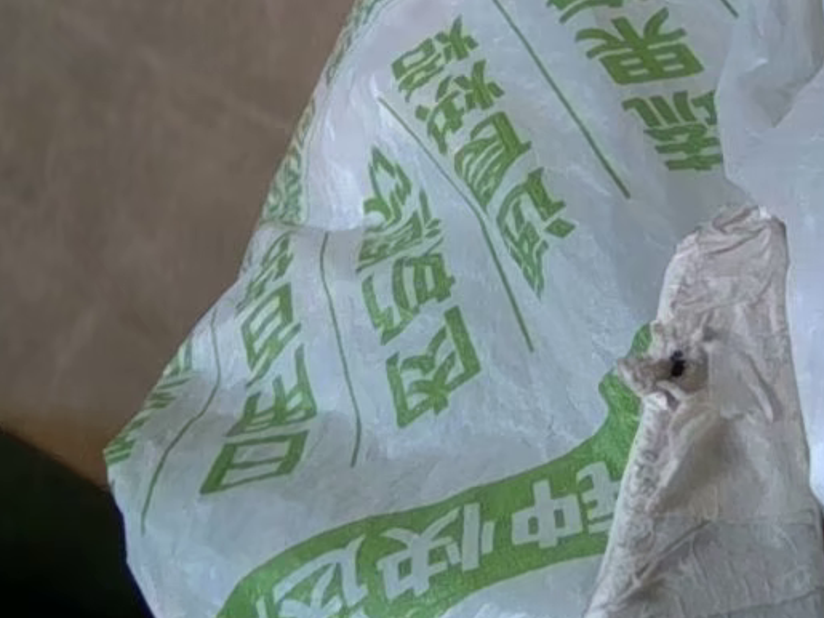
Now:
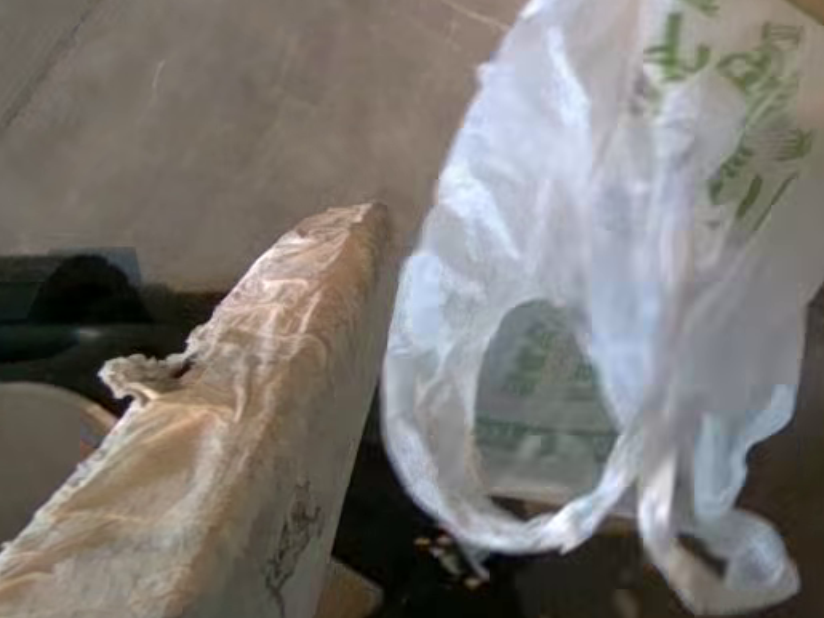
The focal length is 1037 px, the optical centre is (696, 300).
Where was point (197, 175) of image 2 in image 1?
out of view
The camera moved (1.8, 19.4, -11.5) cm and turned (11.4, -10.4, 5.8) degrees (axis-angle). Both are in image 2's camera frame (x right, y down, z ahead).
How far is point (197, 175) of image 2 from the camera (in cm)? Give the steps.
Match in image 1: out of view, so can't triangulate
Depth by eye ≈ 61.8 cm
